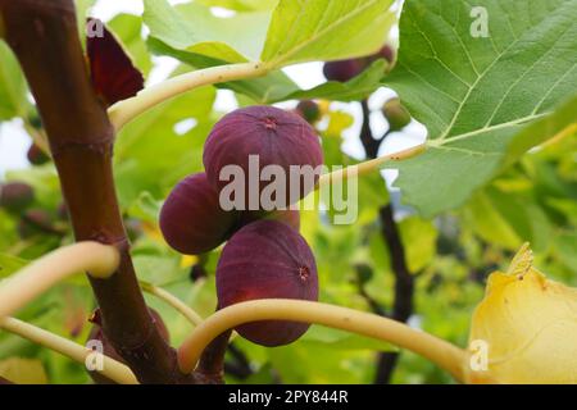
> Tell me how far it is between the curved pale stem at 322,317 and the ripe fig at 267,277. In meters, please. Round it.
Somewhere around 0.06 m.
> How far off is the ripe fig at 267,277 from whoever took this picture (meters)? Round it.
Looks like 0.45 m.
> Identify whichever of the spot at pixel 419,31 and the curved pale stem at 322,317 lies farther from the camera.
The spot at pixel 419,31 is further.
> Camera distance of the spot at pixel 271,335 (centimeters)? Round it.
Maybe 45 cm.
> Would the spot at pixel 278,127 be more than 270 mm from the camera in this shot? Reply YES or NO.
YES
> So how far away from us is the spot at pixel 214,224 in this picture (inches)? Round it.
Approximately 19 in.
